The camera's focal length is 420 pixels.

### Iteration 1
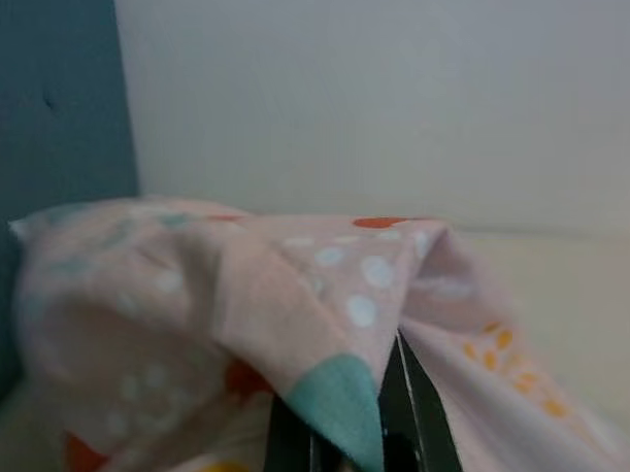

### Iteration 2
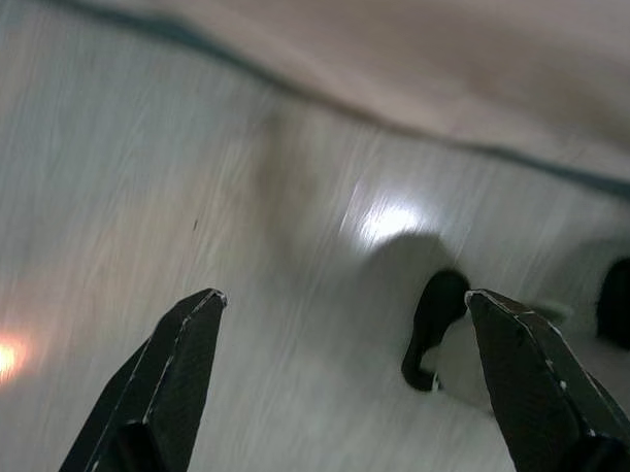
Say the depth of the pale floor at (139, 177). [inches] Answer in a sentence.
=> The pale floor at (139, 177) sits 28.1 inches from the camera.
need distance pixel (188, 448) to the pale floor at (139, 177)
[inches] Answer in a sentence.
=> Measured point to point, pixel (188, 448) and the pale floor at (139, 177) are 27.6 inches apart.
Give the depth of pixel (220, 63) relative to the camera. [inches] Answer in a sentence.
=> The camera is separated from pixel (220, 63) by 26.8 inches.
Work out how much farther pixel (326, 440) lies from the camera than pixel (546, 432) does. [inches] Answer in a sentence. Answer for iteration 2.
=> Taking pixel (546, 432) as the reference, pixel (326, 440) is farther away by 24.4 inches.
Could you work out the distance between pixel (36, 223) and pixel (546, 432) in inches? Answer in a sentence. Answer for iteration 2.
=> The Euclidean distance from pixel (36, 223) to pixel (546, 432) measures 33.9 inches.
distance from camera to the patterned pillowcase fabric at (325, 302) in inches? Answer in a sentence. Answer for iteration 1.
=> Seen from the camera, the patterned pillowcase fabric at (325, 302) lies at a depth of 2.9 inches.
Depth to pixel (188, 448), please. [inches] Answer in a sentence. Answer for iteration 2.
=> The estimated depth of pixel (188, 448) from the camera is 3.2 inches.
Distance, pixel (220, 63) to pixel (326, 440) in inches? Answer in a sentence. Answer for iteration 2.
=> The distance from pixel (220, 63) to pixel (326, 440) is 25.3 inches.
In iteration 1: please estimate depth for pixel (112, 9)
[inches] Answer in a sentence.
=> The image puts pixel (112, 9) at a depth of 27.2 inches.
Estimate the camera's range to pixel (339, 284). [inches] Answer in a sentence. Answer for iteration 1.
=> Pixel (339, 284) lies at roughly 3.0 inches from the camera.
